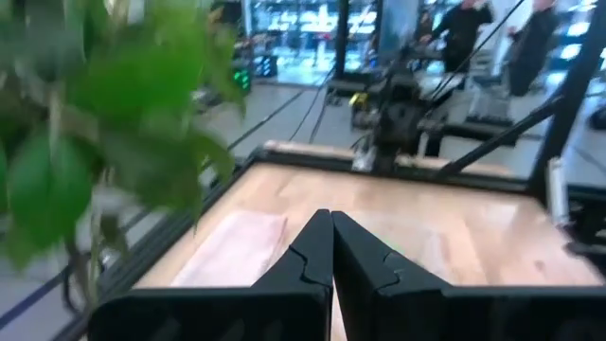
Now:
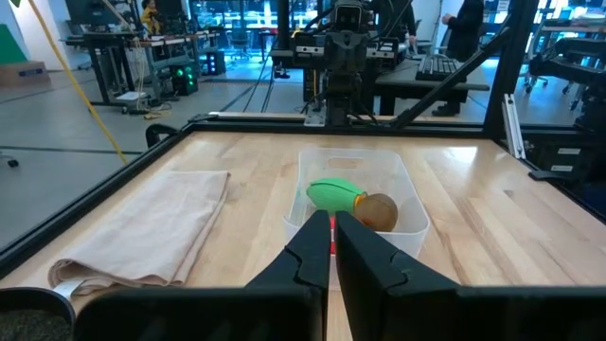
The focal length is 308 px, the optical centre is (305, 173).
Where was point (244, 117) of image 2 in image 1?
[300, 152]
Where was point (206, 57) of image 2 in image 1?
[261, 59]
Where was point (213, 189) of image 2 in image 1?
[273, 234]
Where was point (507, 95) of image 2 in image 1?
[553, 159]
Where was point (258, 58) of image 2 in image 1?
[310, 61]
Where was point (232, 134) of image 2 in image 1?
[288, 169]
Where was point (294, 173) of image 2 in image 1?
hidden
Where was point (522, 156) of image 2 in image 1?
[562, 223]
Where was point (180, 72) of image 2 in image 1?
[236, 75]
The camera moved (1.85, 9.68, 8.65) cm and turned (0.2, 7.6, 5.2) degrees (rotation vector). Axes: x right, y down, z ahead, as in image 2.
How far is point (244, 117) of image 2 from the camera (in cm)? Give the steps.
Same point in image 1: (300, 152)
Lens distortion: small
Corrected for the turn = (300, 152) rotated by (-0.2, -7.6, -5.2) degrees = (257, 155)
Disparity in y = 155 - 117 = 38 px
Pixels from centre = 155 - 173 = -18 px
Depth = (focal length * move down - pixels from centre * move ahead) / disparity = (308 * 9.68 - (-18) * 8.65) / 38 = (2981.44 - (-155.7)) / 38 = 3137.14 / 38 = 82.6 cm
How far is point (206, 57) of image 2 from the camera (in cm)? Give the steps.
Same point in image 1: (261, 59)
Lens distortion: small
Corrected for the turn = (261, 59) rotated by (-0.2, -7.6, -5.2) degrees = (208, 63)
Disparity in y = 63 - 57 = 6 px, too small to triangulate
Depth: about 493.0 cm
